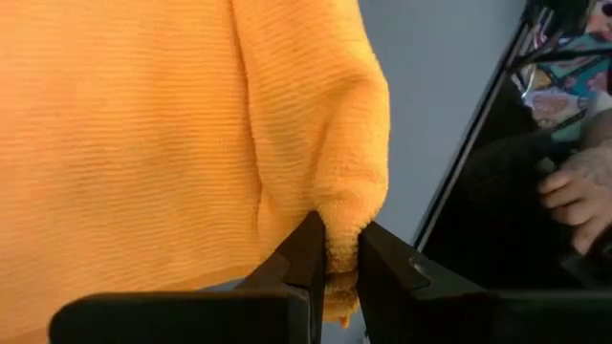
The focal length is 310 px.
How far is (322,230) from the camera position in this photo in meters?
0.09

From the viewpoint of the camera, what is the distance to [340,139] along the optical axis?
9.9 cm

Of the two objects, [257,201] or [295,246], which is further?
[257,201]

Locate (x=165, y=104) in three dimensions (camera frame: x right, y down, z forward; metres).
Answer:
(-0.051, -0.025, 0.109)

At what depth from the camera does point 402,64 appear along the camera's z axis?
18.8cm

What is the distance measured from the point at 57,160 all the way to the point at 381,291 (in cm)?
10.2

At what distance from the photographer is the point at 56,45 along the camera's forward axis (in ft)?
0.30

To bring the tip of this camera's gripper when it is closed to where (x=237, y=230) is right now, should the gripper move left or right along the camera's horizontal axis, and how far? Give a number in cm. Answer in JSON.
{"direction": "left", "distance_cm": 4.0}

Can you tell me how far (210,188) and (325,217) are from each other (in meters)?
0.05

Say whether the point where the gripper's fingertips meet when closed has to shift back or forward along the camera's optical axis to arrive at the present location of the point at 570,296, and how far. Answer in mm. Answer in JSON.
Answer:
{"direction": "back", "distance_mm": 75}

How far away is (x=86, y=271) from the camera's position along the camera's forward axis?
10.3 cm

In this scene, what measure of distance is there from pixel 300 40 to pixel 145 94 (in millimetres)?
56

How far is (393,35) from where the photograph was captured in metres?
0.18

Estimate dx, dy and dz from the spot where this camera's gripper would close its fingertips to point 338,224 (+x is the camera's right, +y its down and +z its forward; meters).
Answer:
(-0.001, -0.004, -0.018)

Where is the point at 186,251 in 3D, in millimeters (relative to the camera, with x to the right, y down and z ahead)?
(-48, 31, 122)

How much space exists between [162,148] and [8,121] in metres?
0.04

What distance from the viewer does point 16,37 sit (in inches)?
3.40

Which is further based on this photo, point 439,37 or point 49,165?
point 439,37

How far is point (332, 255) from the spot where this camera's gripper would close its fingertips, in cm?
1.9

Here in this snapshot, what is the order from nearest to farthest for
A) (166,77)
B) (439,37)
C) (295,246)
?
1. (295,246)
2. (166,77)
3. (439,37)

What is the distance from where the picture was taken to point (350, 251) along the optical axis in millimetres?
91

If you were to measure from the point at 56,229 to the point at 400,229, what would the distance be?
0.19 meters

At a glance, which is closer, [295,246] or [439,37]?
[295,246]

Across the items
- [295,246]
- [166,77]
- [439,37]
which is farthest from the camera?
[439,37]

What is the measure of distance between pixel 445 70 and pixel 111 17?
0.20m

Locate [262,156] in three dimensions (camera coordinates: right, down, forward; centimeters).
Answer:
(-1.8, -0.7, 12.0)

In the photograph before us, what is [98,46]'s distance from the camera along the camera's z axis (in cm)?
9.7
